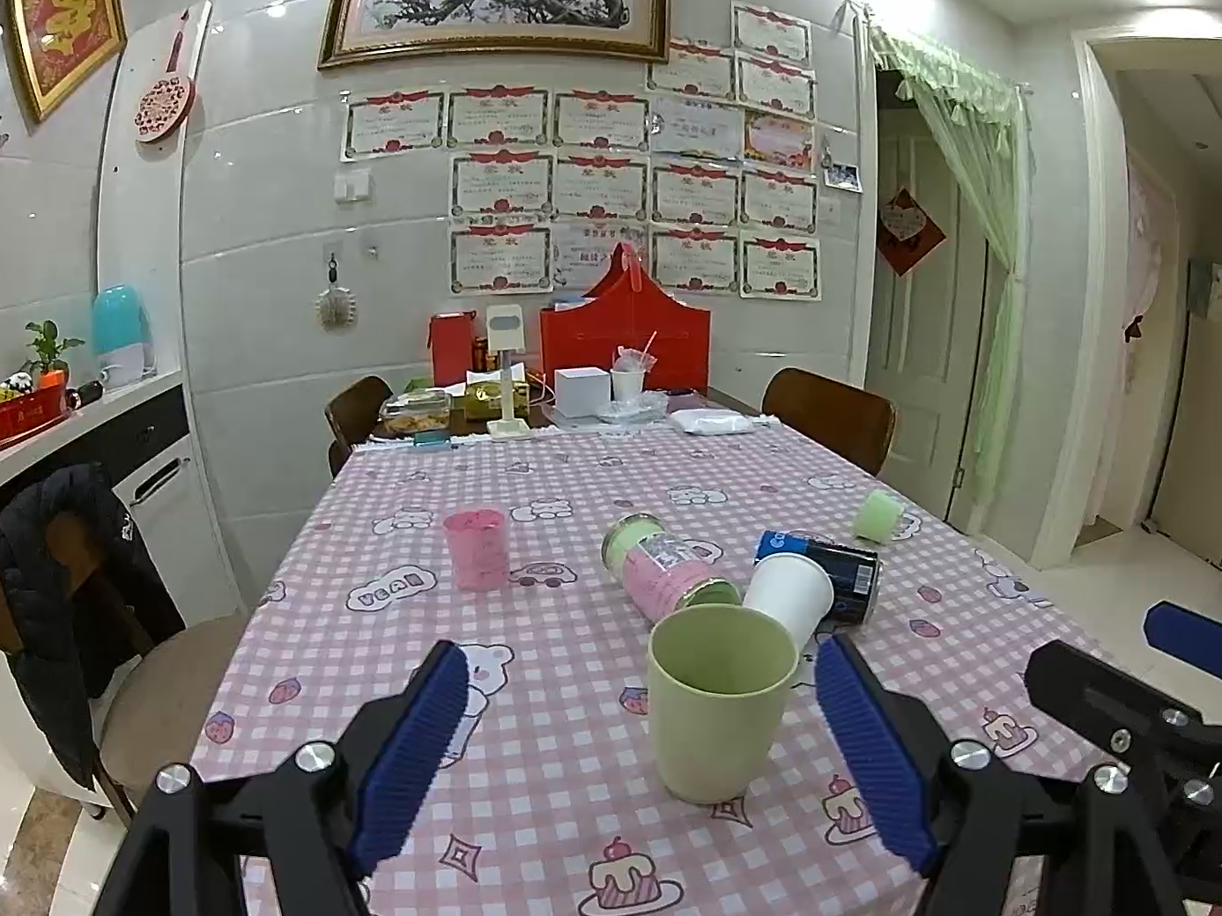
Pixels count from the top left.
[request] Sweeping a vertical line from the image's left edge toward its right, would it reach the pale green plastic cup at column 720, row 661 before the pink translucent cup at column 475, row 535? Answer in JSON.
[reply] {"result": "no"}
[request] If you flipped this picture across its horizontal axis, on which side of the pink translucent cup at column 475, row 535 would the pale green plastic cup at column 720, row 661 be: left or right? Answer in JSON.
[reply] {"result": "right"}
